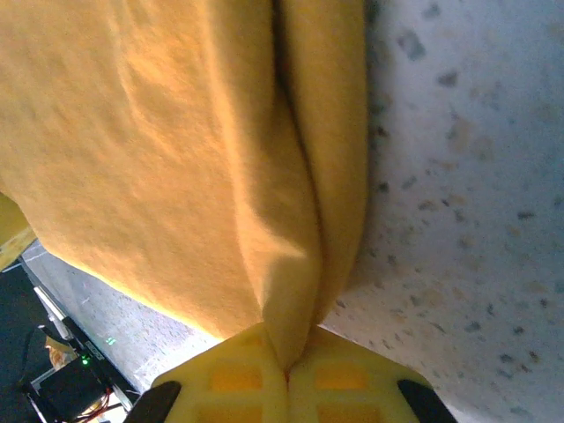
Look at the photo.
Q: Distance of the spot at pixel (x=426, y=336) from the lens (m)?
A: roughly 0.072 metres
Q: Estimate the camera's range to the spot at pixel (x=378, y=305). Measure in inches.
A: roughly 3.1 inches
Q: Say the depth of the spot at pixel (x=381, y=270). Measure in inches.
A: roughly 2.9 inches
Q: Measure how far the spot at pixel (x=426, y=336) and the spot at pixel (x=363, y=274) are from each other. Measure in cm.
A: roughly 1.8 centimetres
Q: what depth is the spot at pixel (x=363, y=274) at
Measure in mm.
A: roughly 77 millimetres
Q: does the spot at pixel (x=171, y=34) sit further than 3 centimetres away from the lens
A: yes
